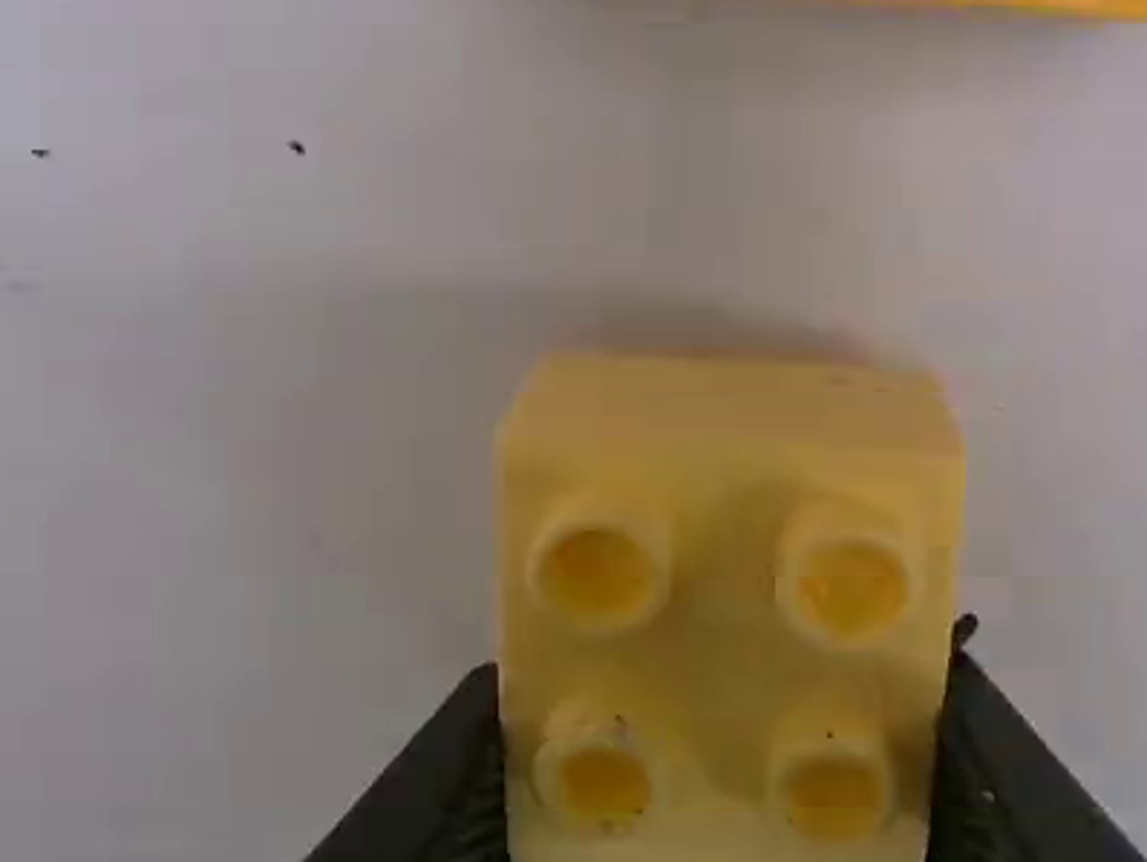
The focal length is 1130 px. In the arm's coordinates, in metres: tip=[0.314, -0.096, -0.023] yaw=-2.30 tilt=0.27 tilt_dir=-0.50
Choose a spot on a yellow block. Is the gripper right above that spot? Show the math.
Yellow block: at (724, 621)
Going straight down, the gripper lands at: (719, 719)
Offset right in the image ≈ 0.002 m
Offset up in the image ≈ 0.015 m
Image right, in the arm's axes = (cos(yaw), sin(yaw)) = (cos(-2.30), sin(-2.30)) = (-0.666, -0.746)
Image up, in the arm's axes = (-sin(yaw), cos(yaw)) = (0.746, -0.666)
Move = offset right × image right + offset up × image up = 0.002 × (-0.666, -0.746) + 0.015 × (0.746, -0.666) = (0.010, -0.011) m
Target = tip + move = (0.314, -0.096) + (0.010, -0.011) = (0.324, -0.107) m
Length of the move = √(0.010² + (-0.011)²) = 0.015 m
Lined up (within 0.02 m)? 0.015 < 0.02, so yes
